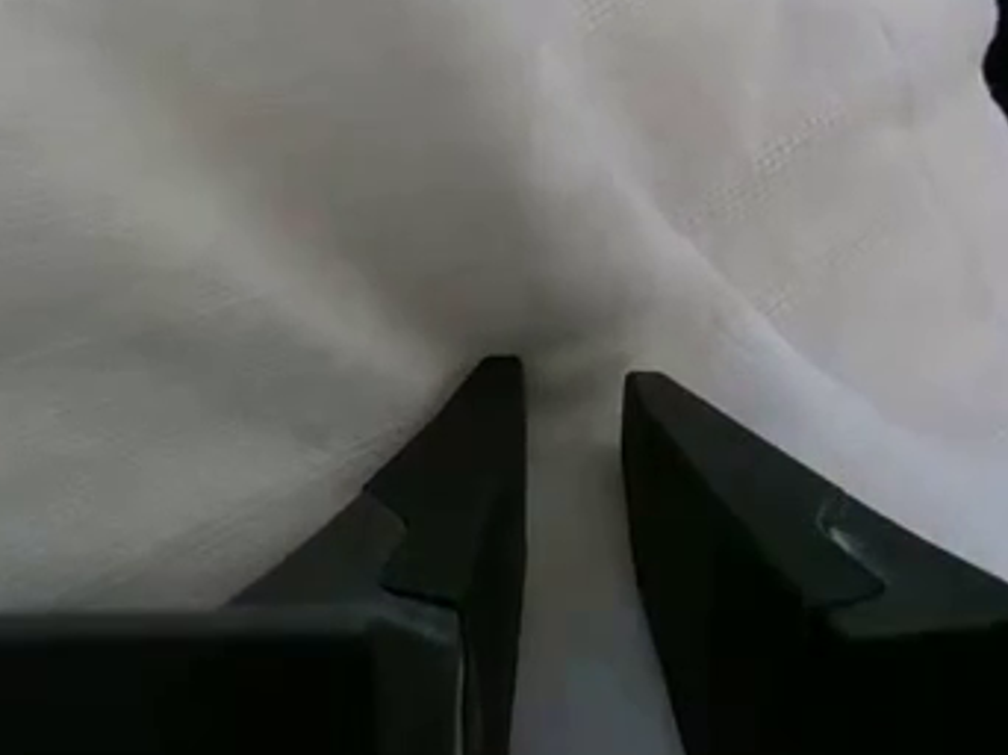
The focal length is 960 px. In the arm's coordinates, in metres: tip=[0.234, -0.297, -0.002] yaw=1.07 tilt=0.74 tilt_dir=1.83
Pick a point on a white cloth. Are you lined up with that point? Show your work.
White cloth: pixel (543, 317)
Going straight down, the gripper lands at: (568, 421)
Gap right in the image ~ -0.004 m
Gap up in the image ~ 0.011 m
Image right, in the arm's axes = (cos(yaw), sin(yaw)) = (cos(1.07), sin(1.07)) = (0.480, 0.877)
Image up, in the arm's axes = (-sin(yaw), cos(yaw)) = (-0.877, 0.480)
Move = gap right * image right + gap up * image up = -0.004 * (0.480, 0.877) + 0.011 * (-0.877, 0.480) = (-0.012, 0.002) m
Target = tip + move = (0.234, -0.297) + (-0.012, 0.002) = (0.222, -0.295) m
Length of the move = sqrt((-0.012)**2 + 0.002**2) = 0.012 m
Lined up (within 0.02 m)? 0.012 < 0.02, so yes
